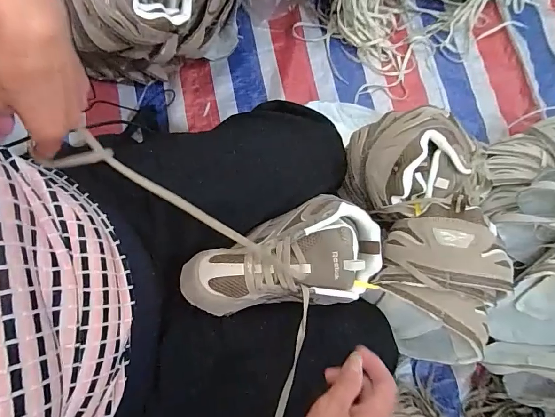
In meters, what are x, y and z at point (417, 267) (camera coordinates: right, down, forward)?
(0.156, 0.066, 0.432)

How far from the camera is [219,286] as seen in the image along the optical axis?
0.421 m

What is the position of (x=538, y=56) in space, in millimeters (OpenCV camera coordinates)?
(588, -344, 895)

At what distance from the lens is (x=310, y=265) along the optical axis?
42.3 cm

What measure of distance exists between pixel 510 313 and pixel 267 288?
0.512 meters

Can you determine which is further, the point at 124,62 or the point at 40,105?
the point at 124,62

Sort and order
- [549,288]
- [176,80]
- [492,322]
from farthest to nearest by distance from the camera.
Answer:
1. [176,80]
2. [492,322]
3. [549,288]

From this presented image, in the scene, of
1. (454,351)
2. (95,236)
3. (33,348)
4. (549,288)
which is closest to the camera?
(33,348)

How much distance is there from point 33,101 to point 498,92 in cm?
94.1

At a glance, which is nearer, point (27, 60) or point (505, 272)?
point (27, 60)

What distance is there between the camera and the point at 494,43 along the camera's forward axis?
2.925 ft

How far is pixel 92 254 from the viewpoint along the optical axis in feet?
1.015

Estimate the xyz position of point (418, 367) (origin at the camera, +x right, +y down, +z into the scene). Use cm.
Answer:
(27.6, 31.4, 76.2)

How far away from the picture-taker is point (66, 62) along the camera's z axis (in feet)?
0.888

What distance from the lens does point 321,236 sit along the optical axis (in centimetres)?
43.0

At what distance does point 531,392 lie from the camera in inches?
26.14

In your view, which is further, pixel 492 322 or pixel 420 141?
pixel 492 322

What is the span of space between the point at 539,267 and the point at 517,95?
461mm

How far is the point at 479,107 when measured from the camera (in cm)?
86.4

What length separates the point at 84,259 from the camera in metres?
0.301

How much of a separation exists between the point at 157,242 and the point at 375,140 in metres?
0.309

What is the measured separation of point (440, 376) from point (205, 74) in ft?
2.620

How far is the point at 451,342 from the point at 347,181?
250 mm
